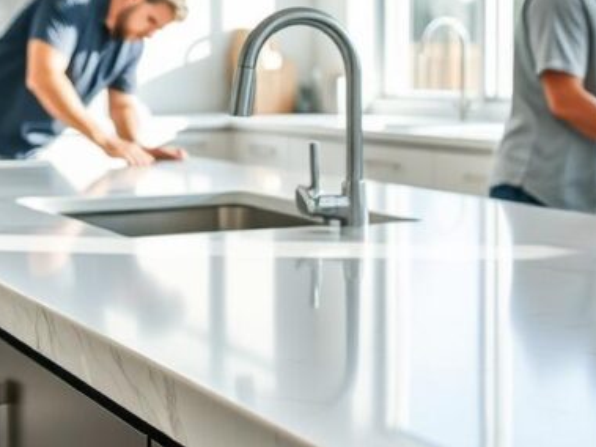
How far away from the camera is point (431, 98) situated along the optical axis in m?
5.43

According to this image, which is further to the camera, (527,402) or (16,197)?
(16,197)

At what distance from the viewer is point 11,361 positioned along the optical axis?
53.9 inches

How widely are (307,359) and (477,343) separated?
14 centimetres

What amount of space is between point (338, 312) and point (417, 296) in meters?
0.11

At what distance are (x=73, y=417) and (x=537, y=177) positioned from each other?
6.57ft

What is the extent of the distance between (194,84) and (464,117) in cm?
134

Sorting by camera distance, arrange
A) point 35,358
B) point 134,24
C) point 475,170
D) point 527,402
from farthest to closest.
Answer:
point 475,170, point 134,24, point 35,358, point 527,402

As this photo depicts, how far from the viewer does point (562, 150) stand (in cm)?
302

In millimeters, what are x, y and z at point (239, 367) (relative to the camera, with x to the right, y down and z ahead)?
(-42, 104, 951)

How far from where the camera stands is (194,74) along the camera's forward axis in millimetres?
5709

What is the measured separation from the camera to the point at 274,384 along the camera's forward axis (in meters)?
0.90

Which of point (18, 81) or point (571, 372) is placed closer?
point (571, 372)

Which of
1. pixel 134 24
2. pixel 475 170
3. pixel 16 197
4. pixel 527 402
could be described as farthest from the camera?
pixel 475 170

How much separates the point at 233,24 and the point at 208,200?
11.7 feet

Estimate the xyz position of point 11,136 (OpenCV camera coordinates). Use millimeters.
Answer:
(-806, -247, 3656)

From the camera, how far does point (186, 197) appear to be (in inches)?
89.7

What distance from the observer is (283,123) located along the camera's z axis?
511cm

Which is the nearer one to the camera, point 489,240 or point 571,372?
point 571,372

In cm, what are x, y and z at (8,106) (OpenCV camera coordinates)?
(-82, -33, 366)

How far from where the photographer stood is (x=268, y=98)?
5.70 meters

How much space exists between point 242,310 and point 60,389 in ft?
0.68

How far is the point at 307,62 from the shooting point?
5948 mm
